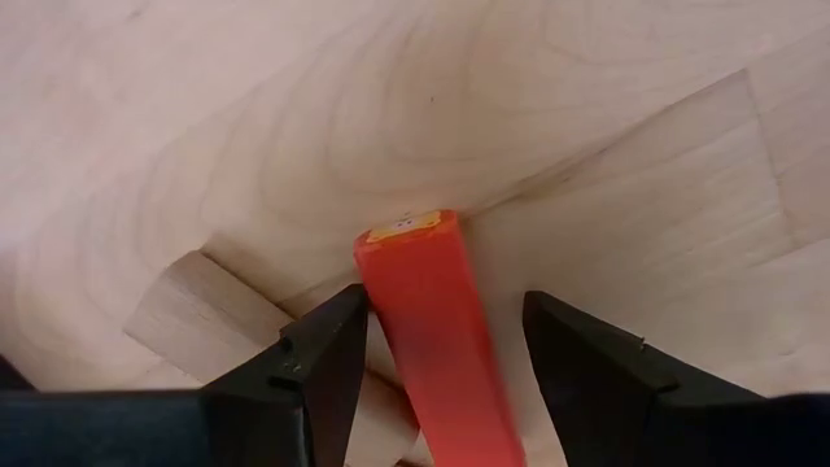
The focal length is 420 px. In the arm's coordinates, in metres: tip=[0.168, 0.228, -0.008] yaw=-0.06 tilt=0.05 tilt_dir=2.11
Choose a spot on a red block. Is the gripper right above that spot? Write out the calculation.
Red block: pixel (428, 324)
Spot straight below the gripper: (457, 310)
Error right in the picture ≈ -0.007 m
Error up in the picture ≈ 0.003 m
Picture right, in the arm's axes = (cos(yaw), sin(yaw)) = (cos(-0.06), sin(-0.06)) = (0.998, -0.060)
Picture up, in the arm's axes = (-sin(yaw), cos(yaw)) = (0.060, 0.998)
Move = error right × picture right + error up × picture up = -0.007 × (0.998, -0.060) + 0.003 × (0.060, 0.998) = (-0.007, 0.003) m
New position = tip + move = (0.168, 0.228) + (-0.007, 0.003) = (0.161, 0.231) m
Length of the move = √((-0.007)² + 0.003²) = 0.008 m
Lined up (within 0.02 m)? 0.008 < 0.02, so yes
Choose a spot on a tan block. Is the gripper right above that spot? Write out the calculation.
Tan block: pixel (195, 305)
Spot straight below the gripper: (457, 310)
Error right in the picture ≈ -0.060 m
Error up in the picture ≈ 0.008 m
Picture right, in the arm's axes = (cos(yaw), sin(yaw)) = (cos(-0.06), sin(-0.06)) = (0.998, -0.060)
Picture up, in the arm's axes = (-sin(yaw), cos(yaw)) = (0.060, 0.998)
Move = error right × picture right + error up × picture up = -0.060 × (0.998, -0.060) + 0.008 × (0.060, 0.998) = (-0.059, 0.012) m
New position = tip + move = (0.168, 0.228) + (-0.059, 0.012) = (0.109, 0.240) m
Length of the move = √((-0.059)² + 0.012²) = 0.060 m
Lined up (within 0.02 m)? 0.060 ≥ 0.02, so no
